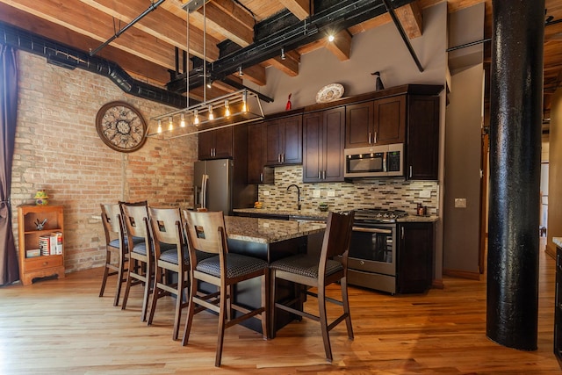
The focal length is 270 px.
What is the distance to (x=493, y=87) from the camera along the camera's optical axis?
2.19 metres

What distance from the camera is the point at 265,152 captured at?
15.5 ft

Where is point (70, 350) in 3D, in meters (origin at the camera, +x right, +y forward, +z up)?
(-1.55, 2.01, -1.20)

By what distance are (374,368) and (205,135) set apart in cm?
457

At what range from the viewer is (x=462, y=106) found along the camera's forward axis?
3797 millimetres

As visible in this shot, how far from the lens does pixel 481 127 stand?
12.4 ft

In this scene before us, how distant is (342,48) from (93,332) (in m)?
4.32

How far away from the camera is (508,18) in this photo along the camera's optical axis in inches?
81.6

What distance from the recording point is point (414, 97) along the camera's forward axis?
3.33 m

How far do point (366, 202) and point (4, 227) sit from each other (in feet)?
15.4

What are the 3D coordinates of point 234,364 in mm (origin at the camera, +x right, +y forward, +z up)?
(-314, 1860, -1207)

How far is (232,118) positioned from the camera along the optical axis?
10.9 ft

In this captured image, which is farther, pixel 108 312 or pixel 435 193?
pixel 435 193

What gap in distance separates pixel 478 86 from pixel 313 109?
223cm

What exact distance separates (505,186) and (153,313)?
9.96ft

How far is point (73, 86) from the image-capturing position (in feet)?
12.9

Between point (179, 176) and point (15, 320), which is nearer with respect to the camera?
point (15, 320)

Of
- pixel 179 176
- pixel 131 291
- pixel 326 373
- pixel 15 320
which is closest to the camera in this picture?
pixel 326 373

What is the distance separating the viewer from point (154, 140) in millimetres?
4859

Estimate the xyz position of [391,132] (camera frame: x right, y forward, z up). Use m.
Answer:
(1.39, 3.44, 0.70)

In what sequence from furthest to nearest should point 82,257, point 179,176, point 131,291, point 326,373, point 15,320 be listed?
point 179,176, point 82,257, point 131,291, point 15,320, point 326,373

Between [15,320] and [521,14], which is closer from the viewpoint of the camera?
[521,14]

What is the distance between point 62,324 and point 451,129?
5.00 meters
